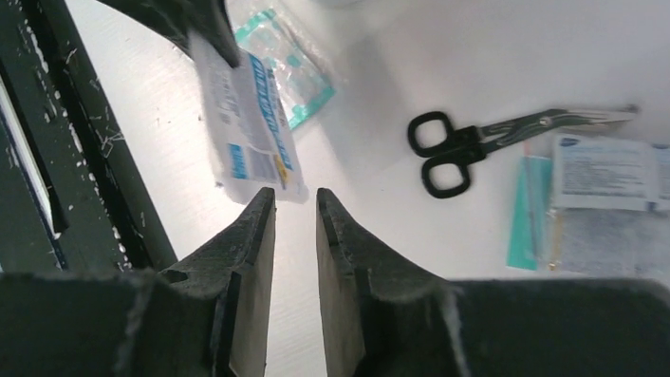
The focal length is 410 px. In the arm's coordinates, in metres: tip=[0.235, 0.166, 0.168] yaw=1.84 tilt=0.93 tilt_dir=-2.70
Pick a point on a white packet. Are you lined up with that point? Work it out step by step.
White packet: pixel (255, 160)
Where the gripper would land if lowered straight down: (346, 176)
Error right in the image ≈ -0.028 m
Error up in the image ≈ 0.013 m
Image right, in the arm's axes = (cos(yaw), sin(yaw)) = (cos(1.84), sin(1.84)) = (-0.266, 0.964)
Image up, in the arm's axes = (-sin(yaw), cos(yaw)) = (-0.964, -0.266)
Move = error right × image right + error up × image up = -0.028 × (-0.266, 0.964) + 0.013 × (-0.964, -0.266) = (-0.005, -0.030) m
New position = tip + move = (0.235, 0.166) + (-0.005, -0.030) = (0.230, 0.136) m
Length of the move = √((-0.005)² + (-0.030)²) = 0.030 m
Lined up (within 0.02 m)? 0.030 ≥ 0.02, so no
